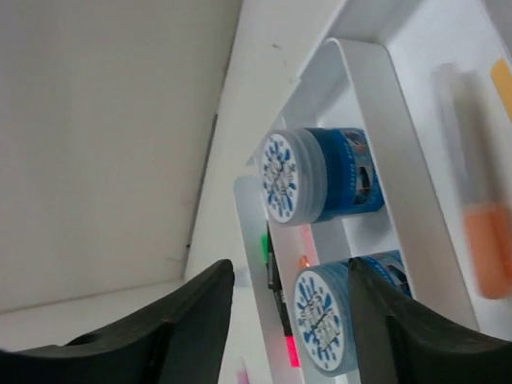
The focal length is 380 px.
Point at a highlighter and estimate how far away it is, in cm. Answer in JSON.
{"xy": [488, 226], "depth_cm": 18.8}
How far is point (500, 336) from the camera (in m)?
0.195
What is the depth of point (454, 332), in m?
0.075
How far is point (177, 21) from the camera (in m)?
0.494
